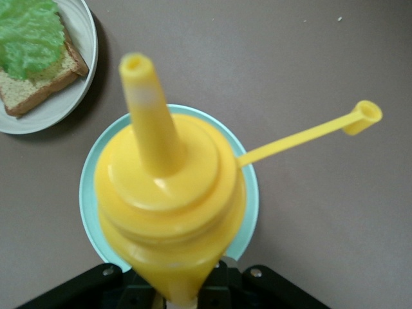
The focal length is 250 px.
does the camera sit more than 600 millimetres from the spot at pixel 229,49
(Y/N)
N
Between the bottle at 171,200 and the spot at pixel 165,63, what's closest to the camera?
bottle at 171,200
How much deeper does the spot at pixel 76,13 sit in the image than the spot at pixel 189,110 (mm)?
42
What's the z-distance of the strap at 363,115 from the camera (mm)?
109
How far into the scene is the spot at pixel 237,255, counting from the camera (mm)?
250
